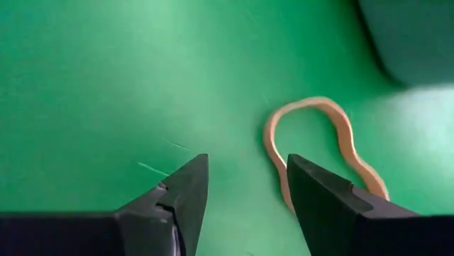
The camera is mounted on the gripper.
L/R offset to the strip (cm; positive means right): +7
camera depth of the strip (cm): 19
